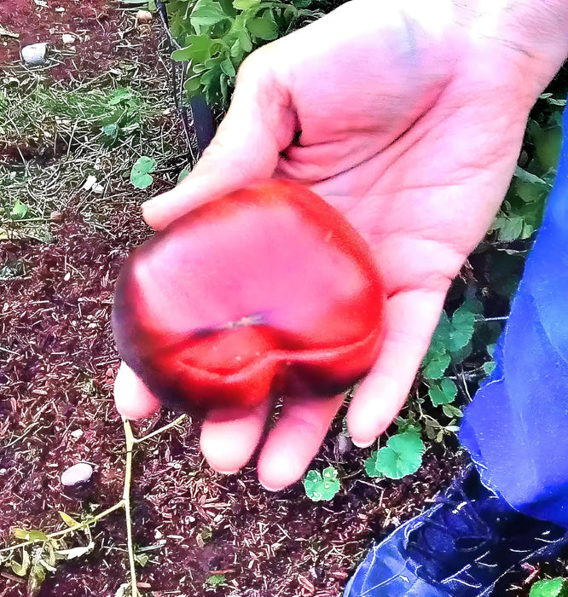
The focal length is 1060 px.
Prompt: I'm about to grab the red tomato at (251,303). How wide is it, in centimetres? Return JSON.
Response: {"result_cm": 10.3}

Prompt: How far apart are the red tomato at (251,303) and the green plant at (397,456) in real space, point to point, in centimetres? Return JSON.
Response: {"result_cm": 16.7}

Prompt: The red tomato at (251,303) and the green plant at (397,456): which of them is farther from the lens? Return JSON.
Response: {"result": "green plant"}

